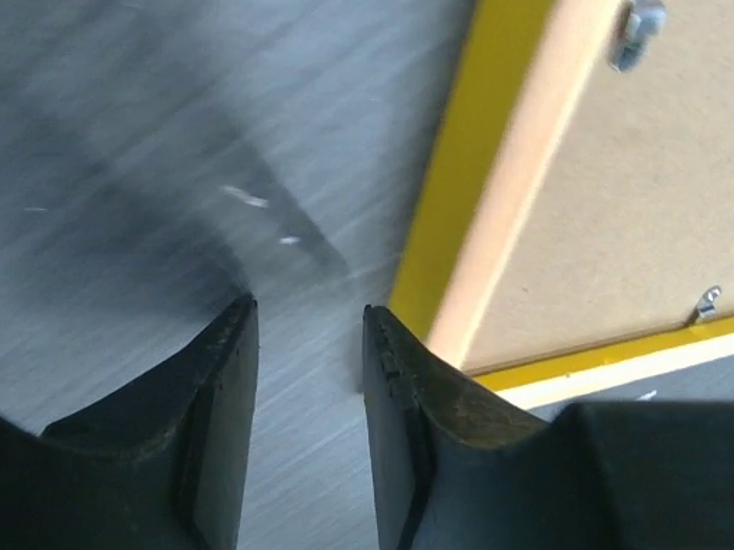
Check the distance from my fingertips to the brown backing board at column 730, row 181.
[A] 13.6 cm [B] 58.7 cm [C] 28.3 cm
A

